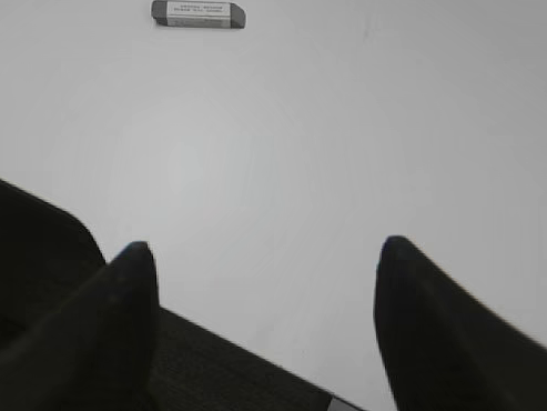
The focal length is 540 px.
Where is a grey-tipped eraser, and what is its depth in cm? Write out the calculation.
Position in the image: (181, 13)
Edges: (152, 12), (244, 16)
Span in pixels = sqrt((244 - 152)^2 + (16 - 12)^2) = 92 px
True span ≈ 6.3 cm
Distance = focal length * true span / span in pixels = 540 * 6.3 / 92 = 37.0 cm
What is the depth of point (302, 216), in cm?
33.4
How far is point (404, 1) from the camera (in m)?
0.406
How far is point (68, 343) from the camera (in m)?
0.080
